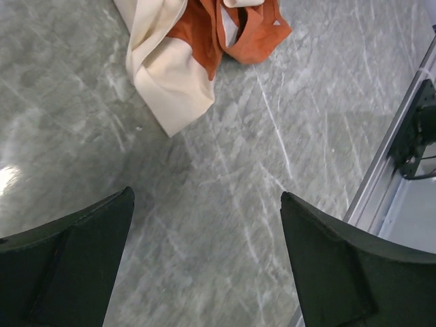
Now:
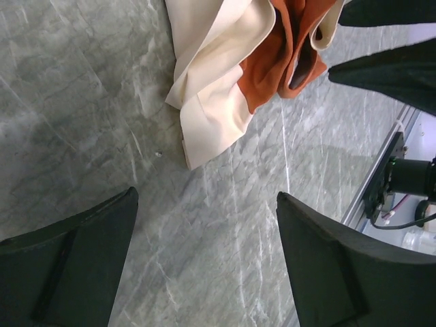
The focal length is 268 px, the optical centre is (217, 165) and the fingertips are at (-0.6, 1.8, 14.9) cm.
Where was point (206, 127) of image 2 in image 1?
[169, 98]
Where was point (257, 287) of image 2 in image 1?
[268, 243]
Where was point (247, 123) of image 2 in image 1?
[212, 90]
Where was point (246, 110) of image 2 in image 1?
[207, 79]
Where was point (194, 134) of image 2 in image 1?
[159, 105]
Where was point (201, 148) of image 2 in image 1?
[171, 117]
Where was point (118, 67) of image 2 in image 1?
[92, 67]
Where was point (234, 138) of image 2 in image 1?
[206, 107]
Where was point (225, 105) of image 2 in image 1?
[190, 79]
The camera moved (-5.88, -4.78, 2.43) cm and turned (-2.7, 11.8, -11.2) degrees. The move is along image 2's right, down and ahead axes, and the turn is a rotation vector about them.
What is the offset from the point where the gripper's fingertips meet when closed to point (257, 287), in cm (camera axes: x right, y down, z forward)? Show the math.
Same point in image 1: (268, 243)
Lens distortion: small
With the camera's turn undone = (268, 243) rotated by (2.7, -11.8, 11.2) degrees = (198, 232)
Parallax in x = 198 − 257 = -59 px
Pixels from centre = 198 − 217 = -19 px
Depth = (focal length × move right − pixels from centre × move ahead) ÷ parallax = (268 × (-5.88) − (-19) × 2.43) ÷ (-59) = (-1575.84 − (-46.17)) ÷ (-59) = -1529.67 ÷ (-59) = 25.9 cm
Right of the camera = (x − centre x) × depth ÷ focal length = (257 − 217) × 25.9 ÷ 268 = 3.9 cm
Down from the camera = (y − centre y) × depth ÷ focal length = (287 − 165) × 25.9 ÷ 268 = 11.8 cm
From the fingertips = (right, down, depth) − fingertips = (3.9, 11.8, 25.9) − (-0.6, 1.8, 14.9) = (4.5, 10.0, 11.0) cm
Between the fingers? no
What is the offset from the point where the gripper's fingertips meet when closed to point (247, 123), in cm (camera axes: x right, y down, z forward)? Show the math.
Same point in image 1: (212, 90)
Lens distortion: small
With the camera's turn undone = (212, 90) rotated by (2.7, -11.8, 11.2) degrees = (172, 70)
Parallax in x = 172 − 247 = -75 px
Pixels from centre = 172 − 217 = -45 px
Depth = (focal length × move right − pixels from centre × move ahead) ÷ parallax = (268 × (-5.88) − (-45) × 2.43) ÷ (-75) = (-1575.84 − (-109.35)) ÷ (-75) = -1466.49 ÷ (-75) = 19.6 cm
Right of the camera = (x − centre x) × depth ÷ focal length = (247 − 217) × 19.6 ÷ 268 = 2.2 cm
Down from the camera = (y − centre y) × depth ÷ focal length = (123 − 165) × 19.6 ÷ 268 = -3.1 cm
From the fingertips = (right, down, depth) − fingertips = (2.2, -3.1, 19.6) − (-0.6, 1.8, 14.9) = (2.8, -4.9, 4.7) cm
Between the fingers? no
